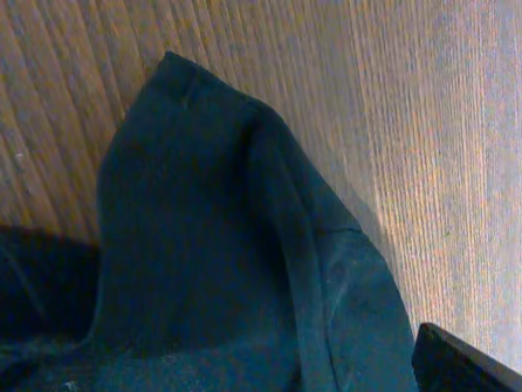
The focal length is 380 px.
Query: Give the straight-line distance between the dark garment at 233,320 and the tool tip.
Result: Approximately 2.0 centimeters.
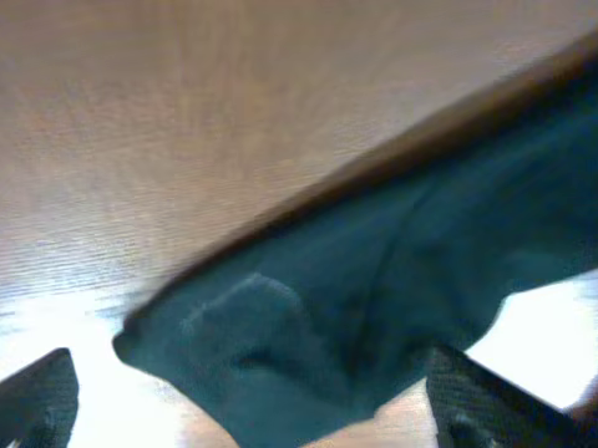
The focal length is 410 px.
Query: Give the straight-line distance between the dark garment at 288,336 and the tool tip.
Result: Approximately 11.9 centimeters.
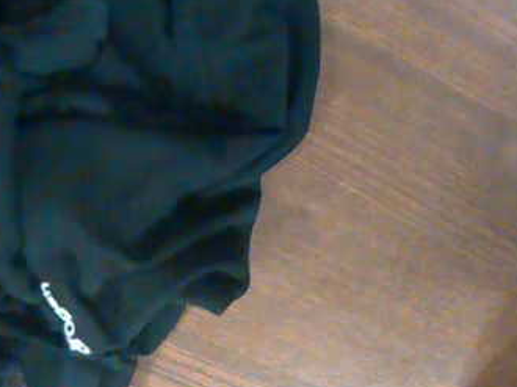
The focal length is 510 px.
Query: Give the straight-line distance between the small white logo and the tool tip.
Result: Approximately 21.3 centimeters.
